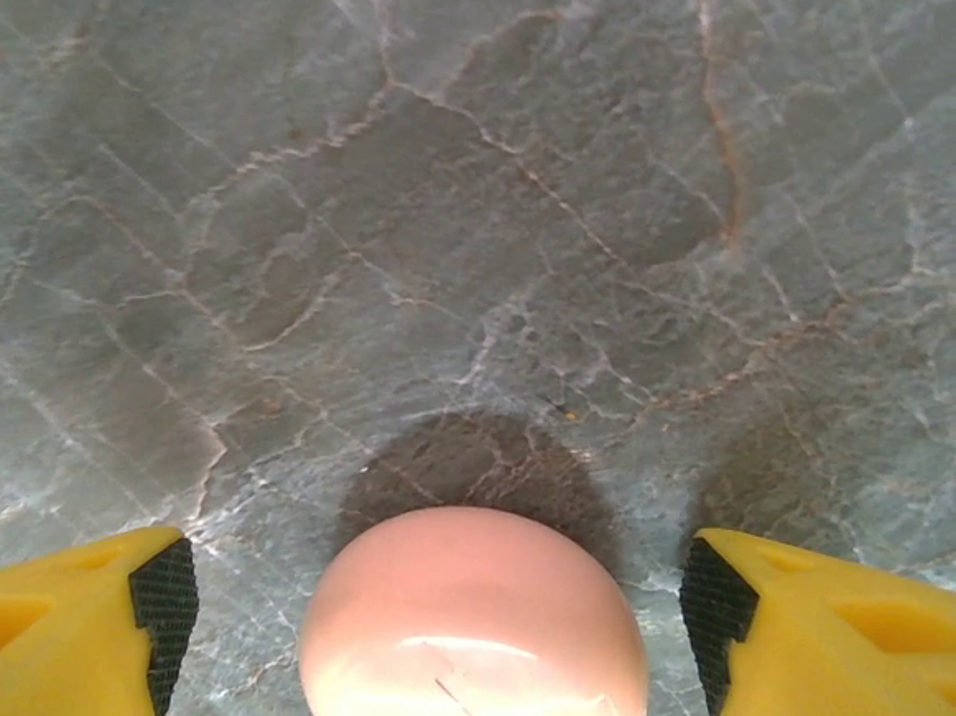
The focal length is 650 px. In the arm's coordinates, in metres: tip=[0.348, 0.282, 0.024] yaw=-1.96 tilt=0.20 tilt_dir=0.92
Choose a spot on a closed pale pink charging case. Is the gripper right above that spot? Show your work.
Closed pale pink charging case: at (471, 618)
Spot straight below the gripper: (438, 557)
Gap right in the image ≈ 0.006 m
Gap up in the image ≈ 0.001 m
Image right, in the arm's axes = (cos(yaw), sin(yaw)) = (cos(-1.96), sin(-1.96)) = (-0.379, -0.925)
Image up, in the arm's axes = (-sin(yaw), cos(yaw)) = (0.925, -0.379)
Move = gap right × image right + gap up × image up = 0.006 × (-0.379, -0.925) + 0.001 × (0.925, -0.379) = (-0.001, -0.006) m
Target = tip + move = (0.348, 0.282) + (-0.001, -0.006) = (0.347, 0.276) m
Length of the move = √((-0.001)² + (-0.006)²) = 0.006 m
Lined up (within 0.02 m)? 0.006 < 0.02, so yes
